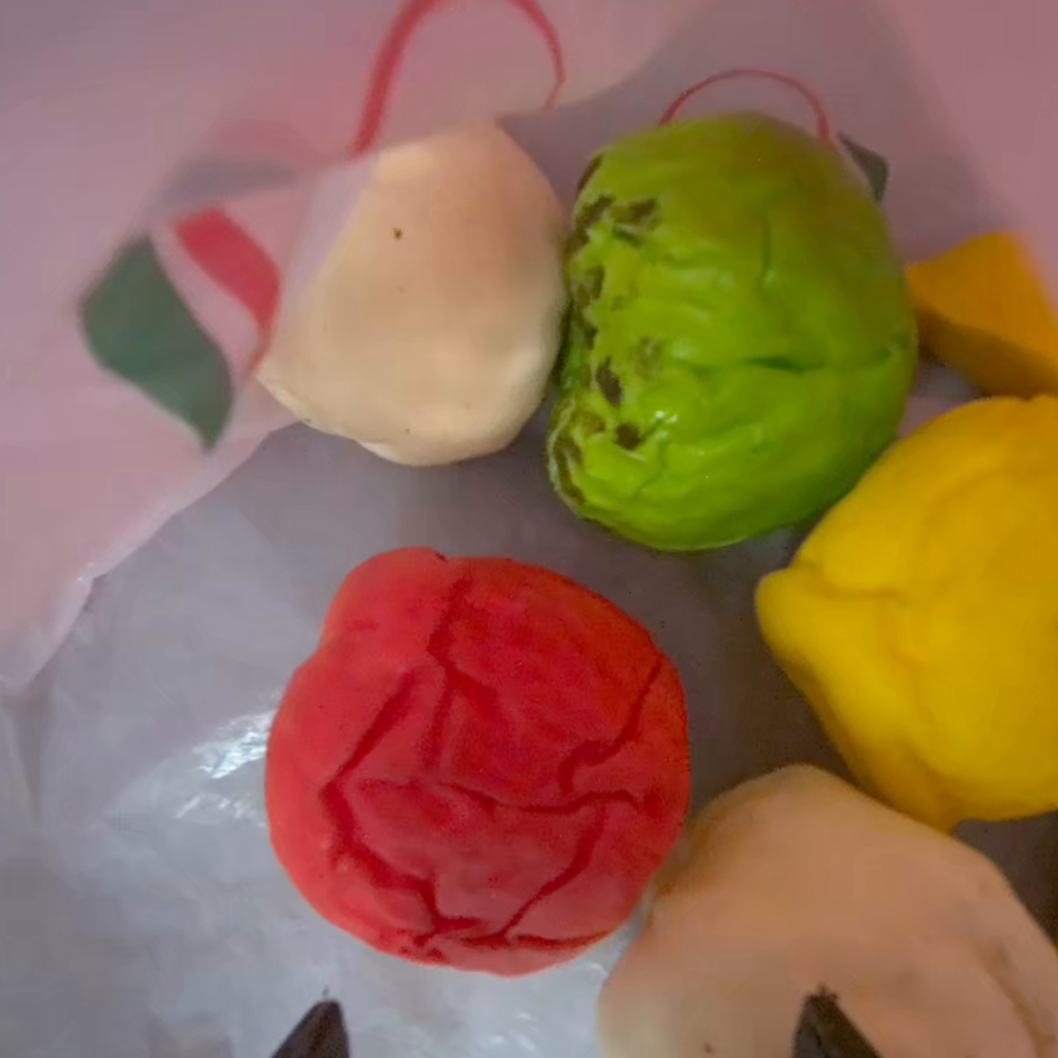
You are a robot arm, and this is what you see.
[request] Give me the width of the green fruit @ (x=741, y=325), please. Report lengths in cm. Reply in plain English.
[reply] Approximately 6.3 centimeters.
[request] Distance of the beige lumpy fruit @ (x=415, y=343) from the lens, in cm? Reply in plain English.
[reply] It's 14.2 centimeters away.
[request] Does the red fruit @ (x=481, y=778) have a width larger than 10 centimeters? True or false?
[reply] False
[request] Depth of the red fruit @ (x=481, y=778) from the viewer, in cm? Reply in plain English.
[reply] That's 11.9 centimeters.
